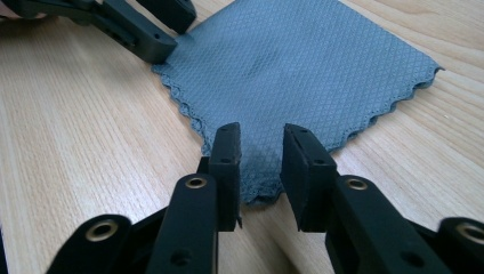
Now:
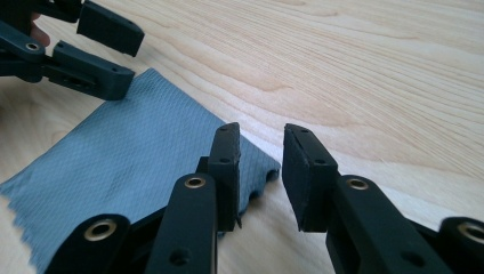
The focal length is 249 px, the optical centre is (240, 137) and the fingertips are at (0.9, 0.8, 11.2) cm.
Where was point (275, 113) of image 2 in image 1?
[421, 33]
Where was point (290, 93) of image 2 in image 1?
[436, 18]
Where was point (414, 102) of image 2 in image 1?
out of view
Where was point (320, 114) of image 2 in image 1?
[473, 40]
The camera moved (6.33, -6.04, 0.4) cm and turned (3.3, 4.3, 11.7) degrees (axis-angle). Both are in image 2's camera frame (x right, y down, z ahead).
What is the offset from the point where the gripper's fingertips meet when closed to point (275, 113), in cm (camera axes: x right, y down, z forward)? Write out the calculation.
In image 1: (421, 33)
Lens distortion: small
Without the rotation = (421, 33) rotated by (-3.3, -4.3, -11.7) degrees = (369, 24)
Parallax in x = 369 − 275 = 94 px
Pixels from centre = 369 − 240 = 129 px
Depth = (focal length × move right − pixels from centre × move ahead) ÷ parallax = (249 × 6.33 − 129 × 0.4) ÷ 94 = (1576.17 − 51.6) ÷ 94 = 1524.57 ÷ 94 = 16.2 cm
Right of the camera = (x − centre x) × depth ÷ focal length = (275 − 240) × 16.2 ÷ 249 = 2.3 cm
Down from the camera = (y − centre y) × depth ÷ focal length = (113 − 137) × 16.2 ÷ 249 = -1.6 cm
From the fingertips = (right, down, depth) − fingertips = (2.3, -1.6, 16.2) − (0.9, 0.8, 11.2) = (1.4, -2.4, 5.0) cm
Would the fingertips close on that exact spot? no
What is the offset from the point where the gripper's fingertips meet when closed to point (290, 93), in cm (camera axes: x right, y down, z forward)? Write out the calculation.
In image 1: (436, 18)
Lens distortion: small
Without the rotation = (436, 18) rotated by (-3.3, -4.3, -11.7) degrees = (379, 8)
Parallax in x = 379 − 290 = 89 px
Pixels from centre = 379 − 240 = 139 px
Depth = (focal length × move right − pixels from centre × move ahead) ÷ parallax = (249 × 6.33 − 139 × 0.4) ÷ 89 = (1576.17 − 55.6) ÷ 89 = 1520.57 ÷ 89 = 17.1 cm
Right of the camera = (x − centre x) × depth ÷ focal length = (290 − 240) × 17.1 ÷ 249 = 3.4 cm
Down from the camera = (y − centre y) × depth ÷ focal length = (93 − 137) × 17.1 ÷ 249 = -3.0 cm
From the fingertips = (right, down, depth) − fingertips = (3.4, -3.0, 17.1) − (0.9, 0.8, 11.2) = (2.5, -3.8, 5.9) cm
Would the fingertips close on that exact spot? no
